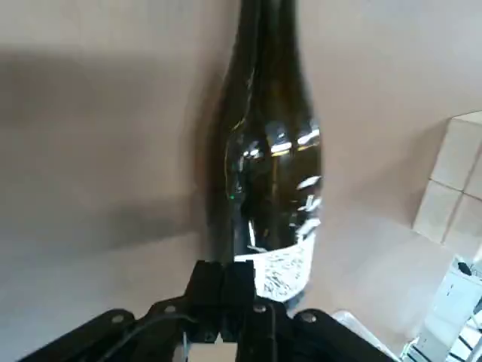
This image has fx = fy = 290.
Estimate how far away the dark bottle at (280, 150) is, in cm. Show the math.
True size ~ 7.3 cm
Opposite edges: (209, 147), (321, 152)
Size in pixels = sqrt((321 - 209)**2 + (152 - 147)**2) = 112 px
Distance = focal length * true size / size in pixels = 290 * 7.3 / 112 = 18.9 cm
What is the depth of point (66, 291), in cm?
21.9
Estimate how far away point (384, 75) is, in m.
0.305
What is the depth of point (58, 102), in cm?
16.8
